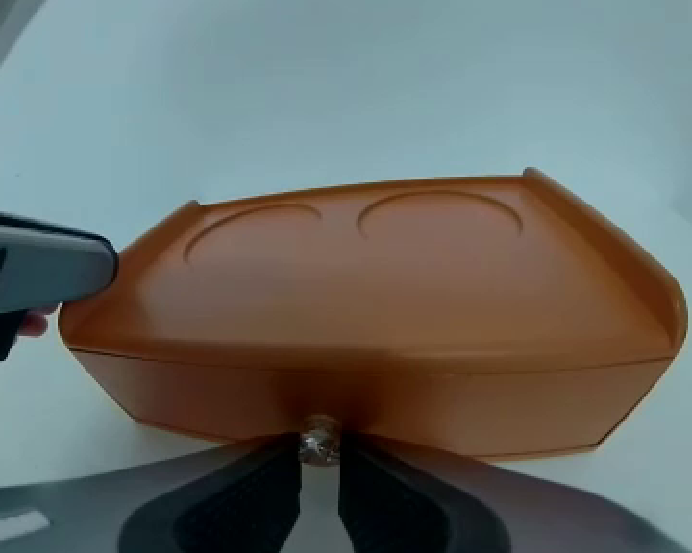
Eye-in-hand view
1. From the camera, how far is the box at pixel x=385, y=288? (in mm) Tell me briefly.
It's about 112 mm away.
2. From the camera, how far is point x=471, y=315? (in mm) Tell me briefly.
It's about 100 mm away.
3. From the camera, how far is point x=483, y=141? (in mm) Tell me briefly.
It's about 371 mm away.
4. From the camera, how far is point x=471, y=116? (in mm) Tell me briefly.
It's about 355 mm away.
